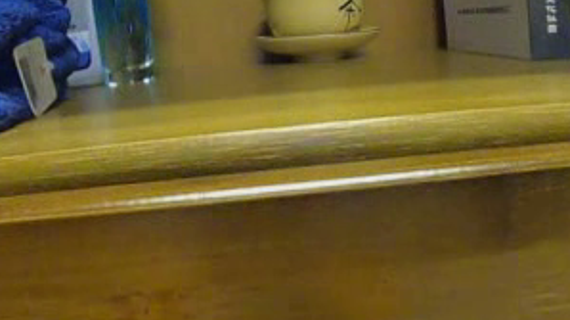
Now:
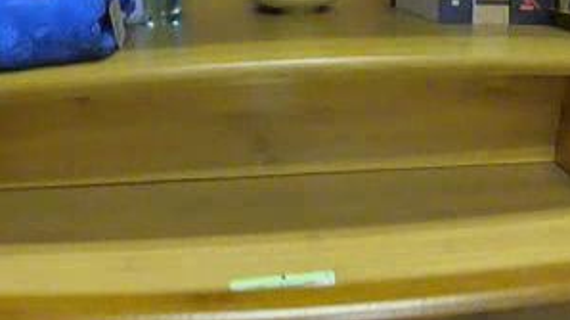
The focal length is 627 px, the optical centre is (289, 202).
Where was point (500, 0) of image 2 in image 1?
out of view
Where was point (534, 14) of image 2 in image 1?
out of view
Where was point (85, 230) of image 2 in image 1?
out of view
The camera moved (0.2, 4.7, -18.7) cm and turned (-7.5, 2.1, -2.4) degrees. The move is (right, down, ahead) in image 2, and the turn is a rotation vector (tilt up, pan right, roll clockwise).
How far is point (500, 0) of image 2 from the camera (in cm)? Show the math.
Same point in image 1: out of view, so can't triangulate
Estimated depth ~ 50.4 cm
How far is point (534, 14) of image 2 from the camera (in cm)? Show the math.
Same point in image 1: out of view, so can't triangulate
Estimated depth ~ 50.9 cm
